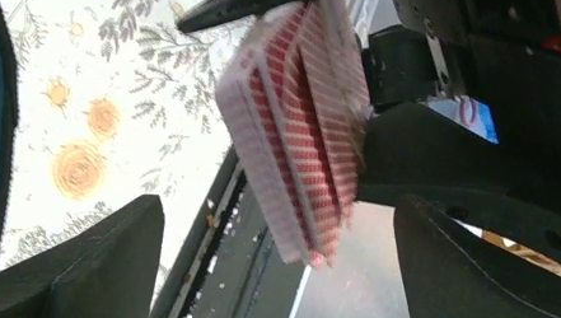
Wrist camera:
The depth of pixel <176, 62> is 44.9 cm.
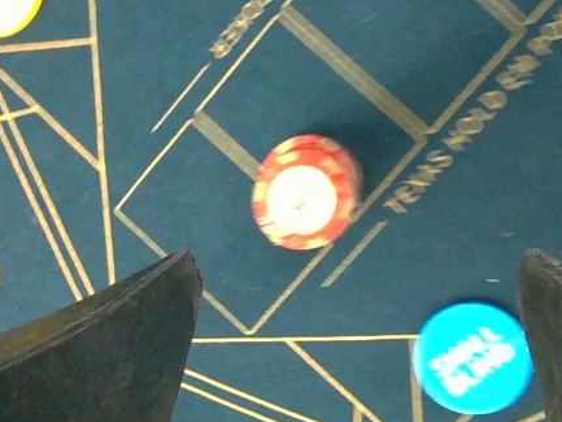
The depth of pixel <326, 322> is 26.3 cm.
